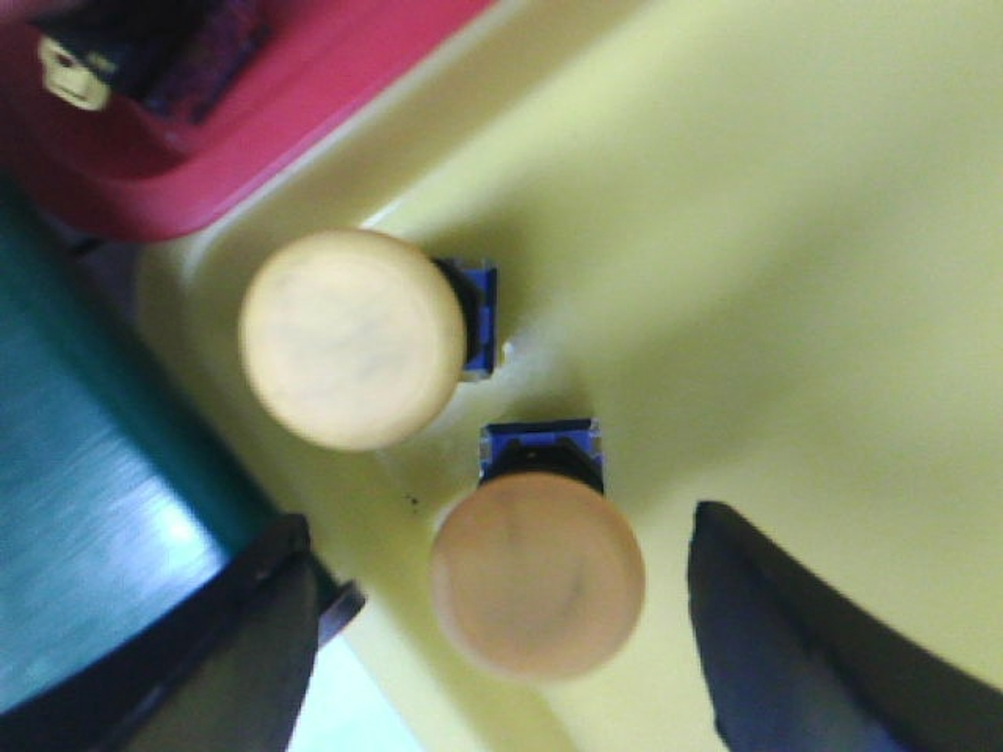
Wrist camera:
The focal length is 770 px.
1. Report x, y, z in mm for the yellow button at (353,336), relative to the camera, with axes x right, y down, z forward.
[-25, -4, 133]
